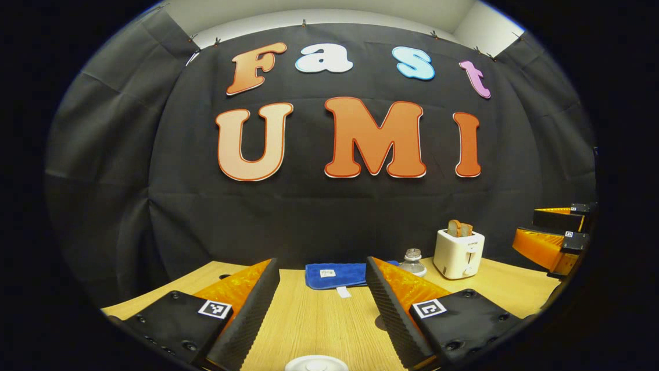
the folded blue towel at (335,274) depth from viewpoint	0.57m
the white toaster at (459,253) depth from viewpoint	0.43m
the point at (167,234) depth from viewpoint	0.53m
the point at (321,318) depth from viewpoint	0.35m
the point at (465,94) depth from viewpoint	0.57m
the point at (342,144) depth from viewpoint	0.62m
